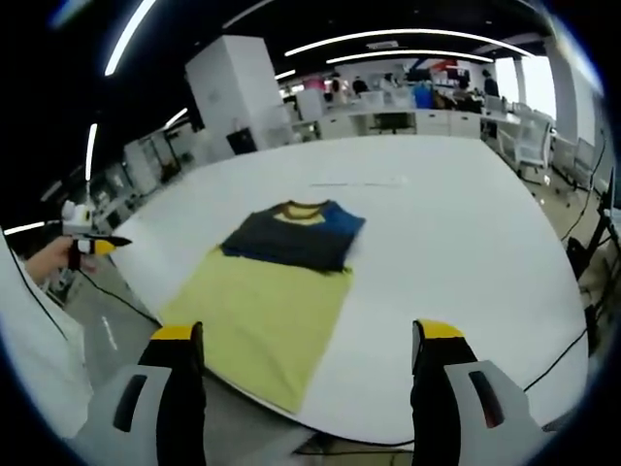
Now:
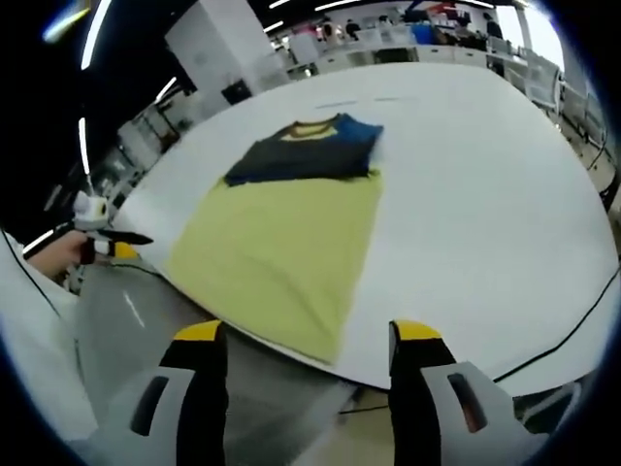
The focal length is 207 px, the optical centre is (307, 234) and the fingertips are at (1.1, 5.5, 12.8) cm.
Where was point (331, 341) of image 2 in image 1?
[296, 397]
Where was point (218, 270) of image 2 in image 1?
[211, 333]
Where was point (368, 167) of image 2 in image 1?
[343, 264]
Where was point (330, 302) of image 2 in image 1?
[298, 371]
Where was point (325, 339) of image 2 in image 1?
[291, 396]
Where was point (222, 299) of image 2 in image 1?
[211, 355]
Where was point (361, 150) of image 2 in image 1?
[340, 245]
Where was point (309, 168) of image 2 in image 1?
[294, 255]
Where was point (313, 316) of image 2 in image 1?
[284, 379]
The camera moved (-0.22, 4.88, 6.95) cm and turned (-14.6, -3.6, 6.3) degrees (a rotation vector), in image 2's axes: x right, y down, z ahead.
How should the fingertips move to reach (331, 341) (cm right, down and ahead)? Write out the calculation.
Same point in image 1: (296, 397)
Lens distortion: too large to triangulate
Depth ≈ 16.6 cm
Right of the camera ≈ 2.2 cm
Down from the camera ≈ 9.6 cm
From the fingertips = (right, down, depth) - fingertips = (2.2, 9.6, 16.6) - (1.1, 5.5, 12.8) = (1.1, 4.1, 3.8) cm
Is that point where the fingertips would close? no
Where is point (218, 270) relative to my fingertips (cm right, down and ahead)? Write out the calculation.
Same point in image 1: (211, 333)
Lens distortion: too large to triangulate
Depth ≈ 27.5 cm
Right of the camera ≈ -12.7 cm
Down from the camera ≈ 5.2 cm
From the fingertips = (right, down, depth) - fingertips = (-12.7, 5.2, 27.5) - (1.1, 5.5, 12.8) = (-13.8, -0.3, 14.7) cm
Is that point where the fingertips would close? no
